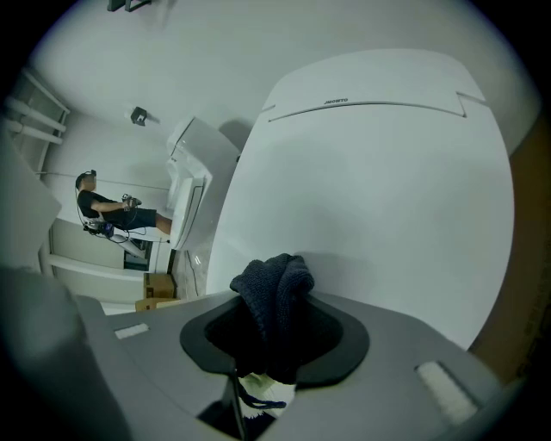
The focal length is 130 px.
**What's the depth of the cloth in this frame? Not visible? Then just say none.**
0.087 meters

